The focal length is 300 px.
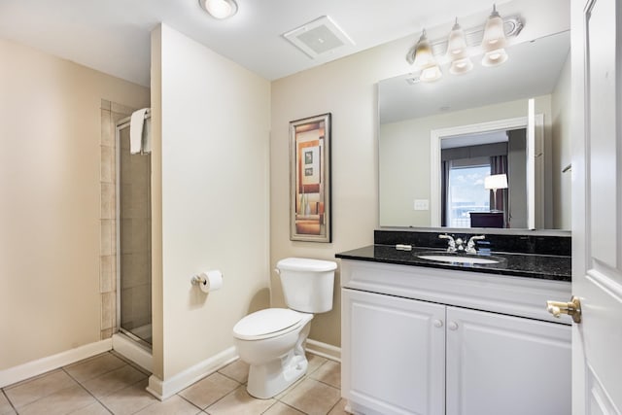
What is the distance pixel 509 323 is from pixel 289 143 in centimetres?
192

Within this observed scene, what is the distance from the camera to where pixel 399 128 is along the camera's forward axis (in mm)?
2033

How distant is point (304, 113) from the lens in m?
2.43

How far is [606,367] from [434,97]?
1716 millimetres

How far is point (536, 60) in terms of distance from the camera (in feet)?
5.30

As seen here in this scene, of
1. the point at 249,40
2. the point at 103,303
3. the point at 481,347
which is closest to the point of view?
the point at 481,347

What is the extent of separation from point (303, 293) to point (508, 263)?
4.08 ft

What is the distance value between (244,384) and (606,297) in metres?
1.95

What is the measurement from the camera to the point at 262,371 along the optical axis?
180 cm

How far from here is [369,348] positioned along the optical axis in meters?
1.54

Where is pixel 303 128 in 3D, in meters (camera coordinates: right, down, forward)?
(-0.06, -0.64, 2.42)

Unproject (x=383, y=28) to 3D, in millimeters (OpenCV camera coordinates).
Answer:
(453, -1120, 1877)

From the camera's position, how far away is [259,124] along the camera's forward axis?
2537 mm

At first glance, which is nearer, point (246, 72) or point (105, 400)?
point (105, 400)

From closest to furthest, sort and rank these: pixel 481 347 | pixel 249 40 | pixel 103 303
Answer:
pixel 481 347 < pixel 249 40 < pixel 103 303

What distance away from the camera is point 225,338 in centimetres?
222

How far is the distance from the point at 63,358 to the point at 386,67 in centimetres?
307

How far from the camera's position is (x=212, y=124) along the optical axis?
2.14 meters

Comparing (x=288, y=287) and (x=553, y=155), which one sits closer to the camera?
(x=553, y=155)

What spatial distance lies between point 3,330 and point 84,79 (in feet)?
5.97

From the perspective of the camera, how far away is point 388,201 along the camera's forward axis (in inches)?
80.9

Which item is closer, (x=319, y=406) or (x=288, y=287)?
(x=319, y=406)

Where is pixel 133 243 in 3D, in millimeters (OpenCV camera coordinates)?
(-1444, 293, 2439)
